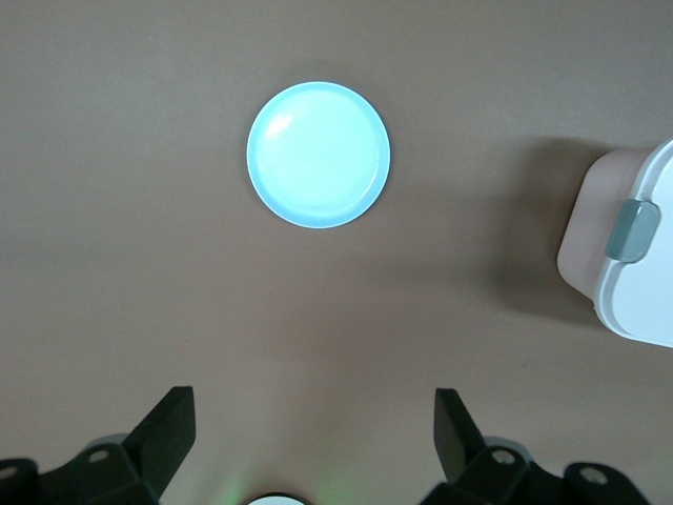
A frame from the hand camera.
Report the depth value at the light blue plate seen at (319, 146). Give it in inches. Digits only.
21.2

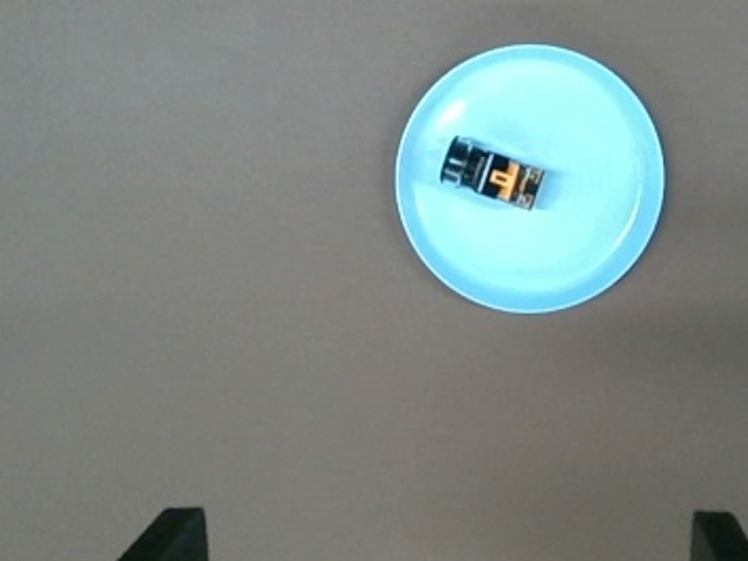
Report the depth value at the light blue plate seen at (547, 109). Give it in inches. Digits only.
22.6

